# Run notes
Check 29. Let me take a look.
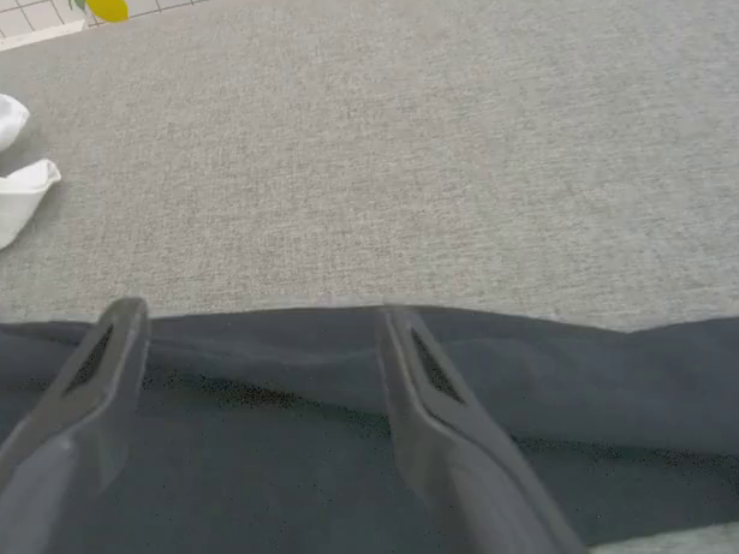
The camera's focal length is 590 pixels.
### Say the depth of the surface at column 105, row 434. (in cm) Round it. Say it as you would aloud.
Eight centimetres.

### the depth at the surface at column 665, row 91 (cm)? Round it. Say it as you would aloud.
Twenty-three centimetres.

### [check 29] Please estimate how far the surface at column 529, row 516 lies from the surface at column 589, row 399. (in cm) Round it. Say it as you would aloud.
Eight centimetres.

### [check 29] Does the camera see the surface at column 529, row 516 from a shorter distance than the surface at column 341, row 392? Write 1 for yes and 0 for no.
1

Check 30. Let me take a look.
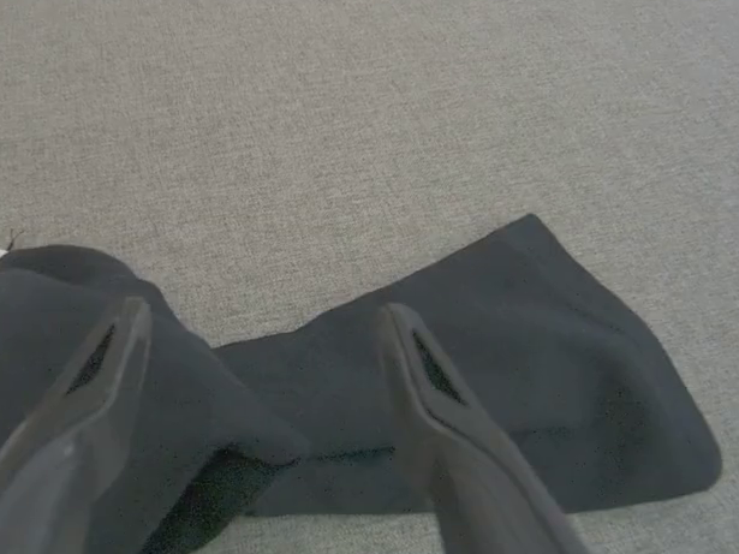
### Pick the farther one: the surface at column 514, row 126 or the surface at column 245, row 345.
The surface at column 514, row 126.

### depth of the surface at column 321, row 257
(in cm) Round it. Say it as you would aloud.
Twenty-one centimetres.

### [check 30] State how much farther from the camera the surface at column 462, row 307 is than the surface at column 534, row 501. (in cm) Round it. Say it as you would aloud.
Thirteen centimetres.

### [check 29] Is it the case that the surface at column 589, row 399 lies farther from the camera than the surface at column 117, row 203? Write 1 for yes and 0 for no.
0

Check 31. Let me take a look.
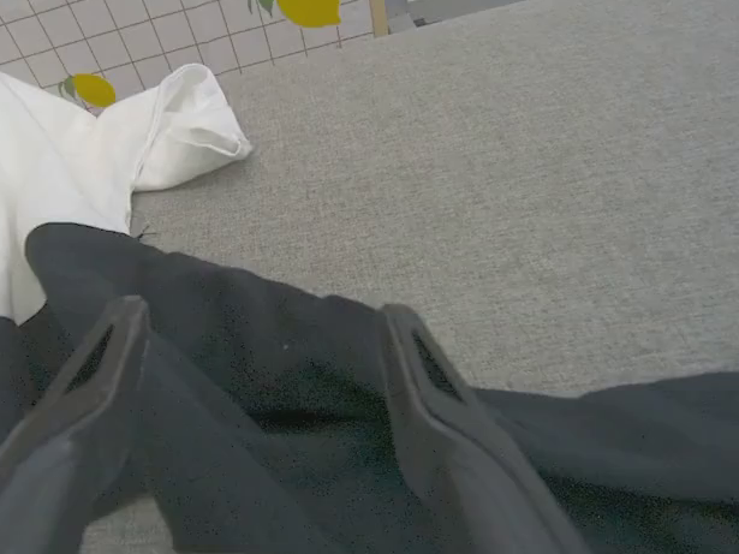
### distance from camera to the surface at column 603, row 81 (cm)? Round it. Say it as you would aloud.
Twenty-eight centimetres.

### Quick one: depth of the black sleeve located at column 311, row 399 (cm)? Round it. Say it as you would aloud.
Seventeen centimetres.

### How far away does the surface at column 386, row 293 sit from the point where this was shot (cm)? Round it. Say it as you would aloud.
Twenty centimetres.

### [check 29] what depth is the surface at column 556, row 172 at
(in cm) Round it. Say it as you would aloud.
Twenty-one centimetres.

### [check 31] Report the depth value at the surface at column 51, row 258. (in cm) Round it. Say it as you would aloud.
Nineteen centimetres.

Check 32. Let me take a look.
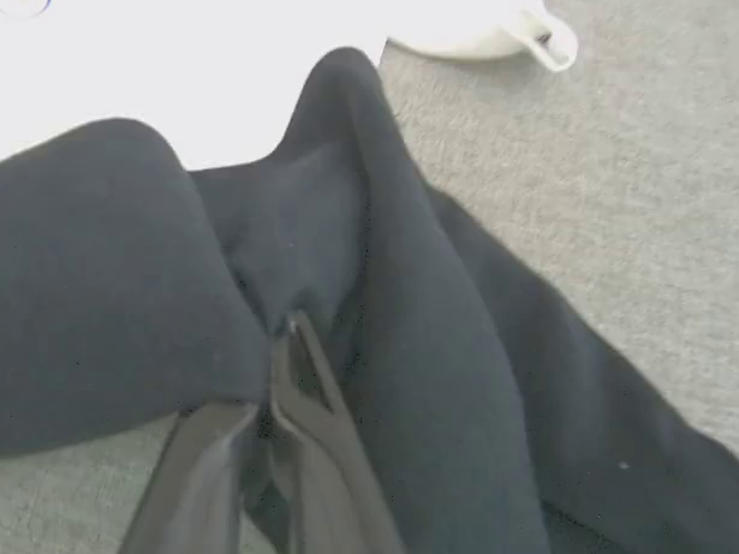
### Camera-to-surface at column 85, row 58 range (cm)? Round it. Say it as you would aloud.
Seventeen centimetres.

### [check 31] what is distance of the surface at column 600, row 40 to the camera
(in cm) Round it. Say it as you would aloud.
Thirty centimetres.

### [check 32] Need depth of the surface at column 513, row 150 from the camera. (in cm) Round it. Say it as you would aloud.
Twenty centimetres.

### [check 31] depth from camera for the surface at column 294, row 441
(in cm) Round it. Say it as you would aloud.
Sixteen centimetres.

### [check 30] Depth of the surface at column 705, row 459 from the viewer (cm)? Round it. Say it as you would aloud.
Nineteen centimetres.

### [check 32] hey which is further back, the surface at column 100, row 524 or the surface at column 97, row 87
The surface at column 97, row 87.

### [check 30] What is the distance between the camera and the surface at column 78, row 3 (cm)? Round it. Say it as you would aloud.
Twenty-nine centimetres.

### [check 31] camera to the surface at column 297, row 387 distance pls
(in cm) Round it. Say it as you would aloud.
Seventeen centimetres.

